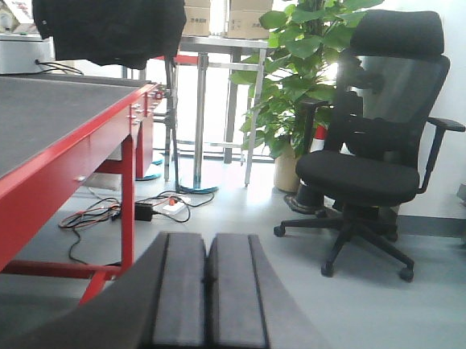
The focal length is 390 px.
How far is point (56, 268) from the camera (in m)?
1.46
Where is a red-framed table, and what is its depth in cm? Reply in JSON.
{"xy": [22, 121], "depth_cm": 84.1}
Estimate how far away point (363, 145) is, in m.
2.05
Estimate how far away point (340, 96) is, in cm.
204.1
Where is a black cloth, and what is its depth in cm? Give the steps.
Location: (108, 31)
Edge pixels: (40, 34), (181, 34)
Size in the image = 181 - 40 = 141 px
Physical size ≈ 54.7 cm
Depth = focal length · physical size / size in the image = 390 · 54.7 / 141 = 151.3 cm
